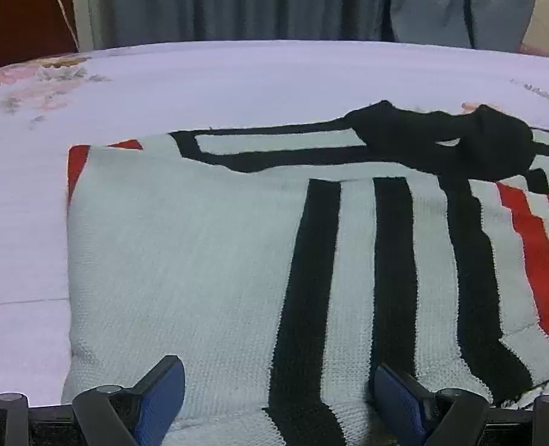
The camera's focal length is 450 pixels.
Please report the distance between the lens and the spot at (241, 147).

28.5 cm

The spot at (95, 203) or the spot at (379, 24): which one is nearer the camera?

The spot at (95, 203)

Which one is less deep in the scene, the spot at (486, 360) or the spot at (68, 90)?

The spot at (486, 360)

